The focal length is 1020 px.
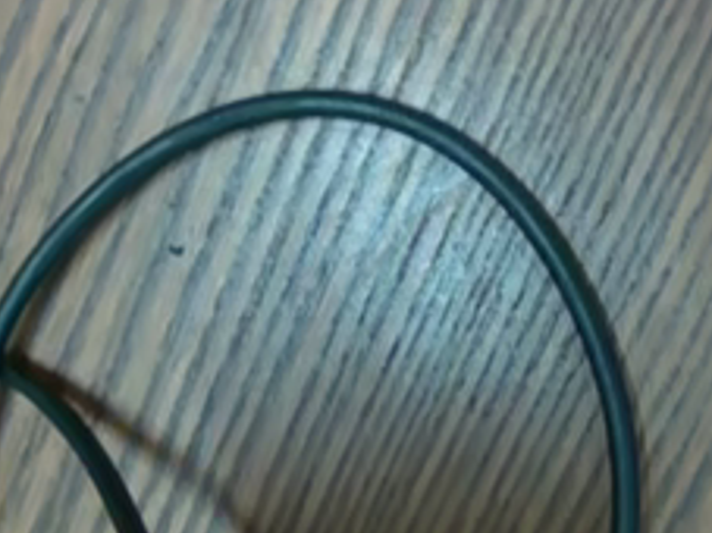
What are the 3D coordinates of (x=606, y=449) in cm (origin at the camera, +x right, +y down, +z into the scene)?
(3.6, 2.6, 14.4)

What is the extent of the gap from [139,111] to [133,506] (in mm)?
63

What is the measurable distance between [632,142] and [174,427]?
0.082 meters

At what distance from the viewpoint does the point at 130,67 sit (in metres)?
0.163

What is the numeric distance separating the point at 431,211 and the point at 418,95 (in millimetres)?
17

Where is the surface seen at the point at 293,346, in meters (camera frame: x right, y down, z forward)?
(-0.010, 0.012, 0.157)

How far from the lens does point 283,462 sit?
0.516 ft

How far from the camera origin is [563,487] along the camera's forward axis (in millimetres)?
146

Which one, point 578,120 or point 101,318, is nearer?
point 578,120

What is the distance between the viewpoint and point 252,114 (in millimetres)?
153

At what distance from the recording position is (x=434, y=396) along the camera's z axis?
15.1cm

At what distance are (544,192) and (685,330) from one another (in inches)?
1.09

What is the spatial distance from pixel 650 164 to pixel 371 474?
0.199 ft

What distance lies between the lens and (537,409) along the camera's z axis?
0.482 feet

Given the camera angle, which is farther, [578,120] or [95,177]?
[95,177]

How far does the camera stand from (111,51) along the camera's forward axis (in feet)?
0.536

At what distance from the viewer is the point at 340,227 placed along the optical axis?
15.4 cm

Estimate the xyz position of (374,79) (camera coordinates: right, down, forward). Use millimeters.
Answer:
(3, -27, 152)

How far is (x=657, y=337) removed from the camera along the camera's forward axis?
14.2 cm
